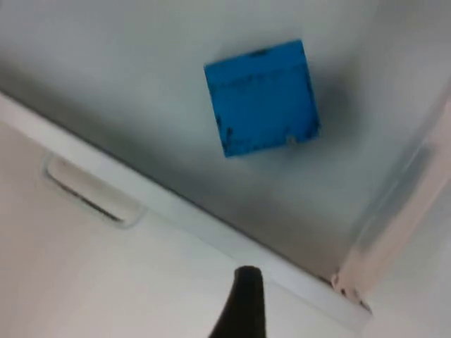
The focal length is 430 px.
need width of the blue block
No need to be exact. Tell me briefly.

Something like 5 centimeters.

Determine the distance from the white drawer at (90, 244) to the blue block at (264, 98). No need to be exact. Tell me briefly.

About 15 centimeters.

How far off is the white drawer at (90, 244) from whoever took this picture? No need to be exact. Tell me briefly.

28 centimeters, roughly.

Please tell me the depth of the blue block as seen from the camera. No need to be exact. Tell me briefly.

About 22 centimeters from the camera.

